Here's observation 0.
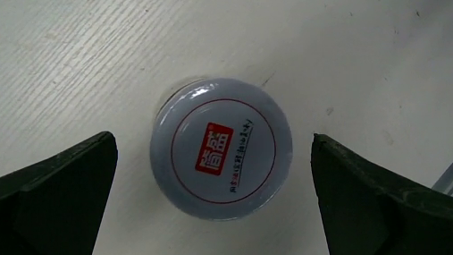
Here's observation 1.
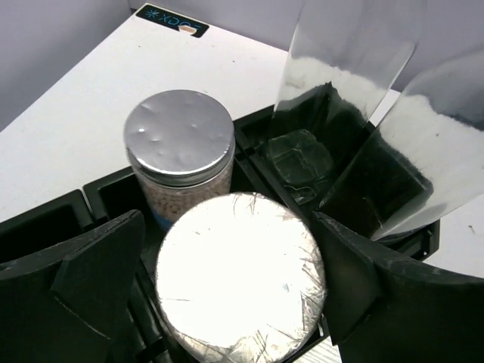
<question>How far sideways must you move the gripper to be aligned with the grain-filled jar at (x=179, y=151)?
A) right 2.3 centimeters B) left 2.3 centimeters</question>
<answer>B) left 2.3 centimeters</answer>
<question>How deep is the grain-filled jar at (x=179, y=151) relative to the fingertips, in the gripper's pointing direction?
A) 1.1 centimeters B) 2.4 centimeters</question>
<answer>B) 2.4 centimeters</answer>
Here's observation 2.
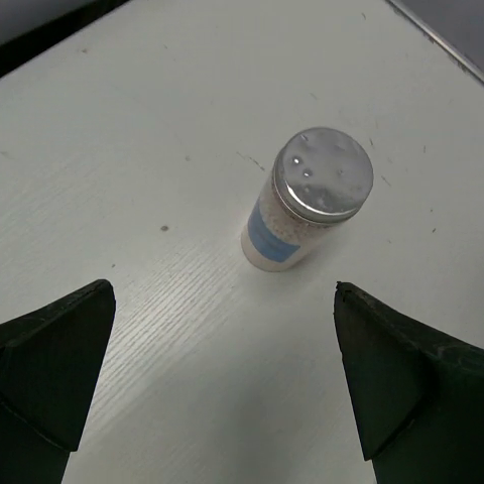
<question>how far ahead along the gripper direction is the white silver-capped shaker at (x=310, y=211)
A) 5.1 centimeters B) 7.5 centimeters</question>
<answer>B) 7.5 centimeters</answer>
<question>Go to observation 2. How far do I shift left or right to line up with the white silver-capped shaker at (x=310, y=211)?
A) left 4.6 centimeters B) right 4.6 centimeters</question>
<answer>B) right 4.6 centimeters</answer>
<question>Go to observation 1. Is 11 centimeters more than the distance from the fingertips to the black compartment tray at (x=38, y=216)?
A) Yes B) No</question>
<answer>B) No</answer>
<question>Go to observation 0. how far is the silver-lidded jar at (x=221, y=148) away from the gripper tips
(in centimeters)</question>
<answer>0.8 centimeters</answer>
